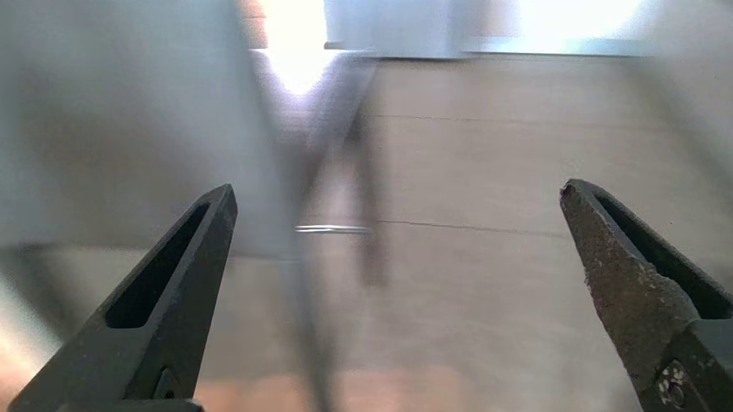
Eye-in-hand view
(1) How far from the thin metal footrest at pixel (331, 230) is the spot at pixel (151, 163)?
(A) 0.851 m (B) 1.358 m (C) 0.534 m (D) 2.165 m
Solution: (A) 0.851 m
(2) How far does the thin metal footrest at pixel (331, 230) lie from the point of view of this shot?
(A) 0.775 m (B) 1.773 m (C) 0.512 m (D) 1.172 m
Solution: (D) 1.172 m
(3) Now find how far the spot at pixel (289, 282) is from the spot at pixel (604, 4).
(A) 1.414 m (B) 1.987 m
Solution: (B) 1.987 m
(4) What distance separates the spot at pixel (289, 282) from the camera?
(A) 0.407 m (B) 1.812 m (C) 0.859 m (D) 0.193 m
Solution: (A) 0.407 m
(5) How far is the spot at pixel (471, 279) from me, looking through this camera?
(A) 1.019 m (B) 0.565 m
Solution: (A) 1.019 m
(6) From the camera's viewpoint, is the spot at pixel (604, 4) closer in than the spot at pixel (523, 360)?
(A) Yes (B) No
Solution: (B) No
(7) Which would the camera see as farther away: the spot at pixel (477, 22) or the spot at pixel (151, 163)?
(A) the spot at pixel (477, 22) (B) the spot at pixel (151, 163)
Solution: (A) the spot at pixel (477, 22)
